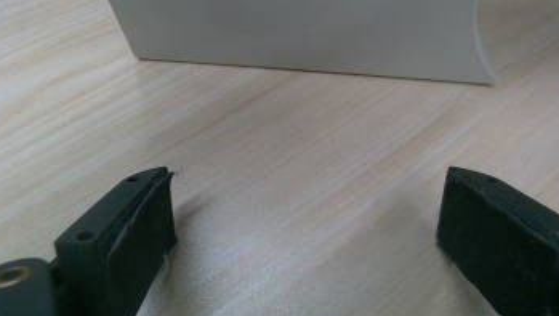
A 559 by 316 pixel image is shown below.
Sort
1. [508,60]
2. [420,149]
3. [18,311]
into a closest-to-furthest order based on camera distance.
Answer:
[18,311] < [420,149] < [508,60]

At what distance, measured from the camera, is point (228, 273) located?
0.098 metres

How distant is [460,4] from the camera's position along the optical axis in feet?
0.297

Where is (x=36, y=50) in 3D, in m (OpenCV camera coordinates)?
(-0.101, -0.044, 0.141)

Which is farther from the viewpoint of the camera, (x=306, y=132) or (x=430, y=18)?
(x=306, y=132)

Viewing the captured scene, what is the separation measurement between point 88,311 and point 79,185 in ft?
0.204

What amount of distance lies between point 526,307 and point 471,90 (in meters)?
0.092

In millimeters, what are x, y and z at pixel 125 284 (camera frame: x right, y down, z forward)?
(-30, 25, 66)

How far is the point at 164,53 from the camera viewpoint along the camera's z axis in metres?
0.132

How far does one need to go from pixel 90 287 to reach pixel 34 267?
0.034ft

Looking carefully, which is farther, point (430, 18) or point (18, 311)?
point (430, 18)

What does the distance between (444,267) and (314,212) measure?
0.040 metres

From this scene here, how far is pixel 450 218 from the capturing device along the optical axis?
8.5cm

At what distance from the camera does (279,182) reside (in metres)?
0.112

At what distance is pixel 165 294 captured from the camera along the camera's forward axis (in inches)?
3.72

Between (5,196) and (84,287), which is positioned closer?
(84,287)

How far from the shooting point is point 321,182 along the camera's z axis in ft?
0.371

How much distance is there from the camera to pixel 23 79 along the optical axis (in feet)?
0.436

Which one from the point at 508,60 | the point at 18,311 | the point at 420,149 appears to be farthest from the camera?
the point at 508,60

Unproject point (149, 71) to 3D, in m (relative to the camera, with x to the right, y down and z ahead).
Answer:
(-0.051, -0.034, 0.135)

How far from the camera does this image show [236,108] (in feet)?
0.411

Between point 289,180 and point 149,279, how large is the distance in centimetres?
5.2

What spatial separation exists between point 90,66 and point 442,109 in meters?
0.136
